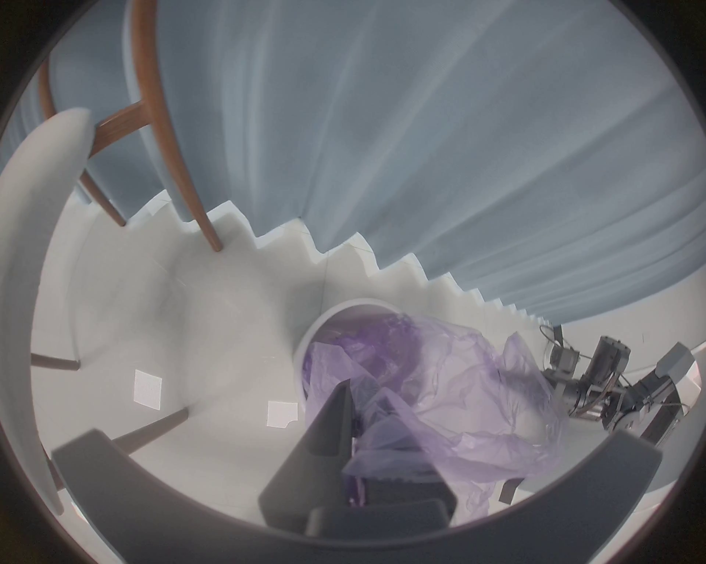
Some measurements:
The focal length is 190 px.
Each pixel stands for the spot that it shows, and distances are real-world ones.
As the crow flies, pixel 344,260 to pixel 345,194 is 0.26 m.
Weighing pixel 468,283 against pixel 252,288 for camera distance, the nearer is pixel 252,288.
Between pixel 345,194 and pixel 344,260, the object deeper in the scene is pixel 344,260.
